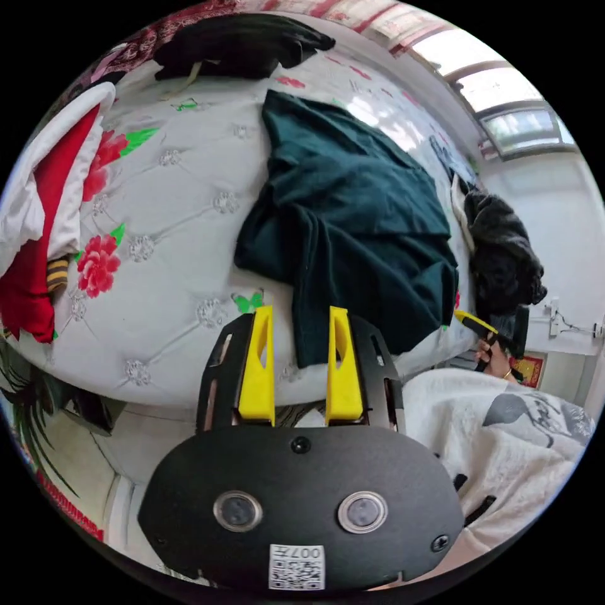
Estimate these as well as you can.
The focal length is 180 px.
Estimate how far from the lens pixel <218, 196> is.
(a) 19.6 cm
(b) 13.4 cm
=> (a)
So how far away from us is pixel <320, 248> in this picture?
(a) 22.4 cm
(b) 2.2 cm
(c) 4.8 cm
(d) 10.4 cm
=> (a)
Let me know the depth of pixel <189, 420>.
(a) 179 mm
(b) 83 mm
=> (a)
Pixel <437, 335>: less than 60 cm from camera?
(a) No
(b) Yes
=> (b)
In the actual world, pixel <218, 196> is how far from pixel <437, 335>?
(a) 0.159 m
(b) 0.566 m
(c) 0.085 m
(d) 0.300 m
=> (b)
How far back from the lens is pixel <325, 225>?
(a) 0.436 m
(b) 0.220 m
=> (b)
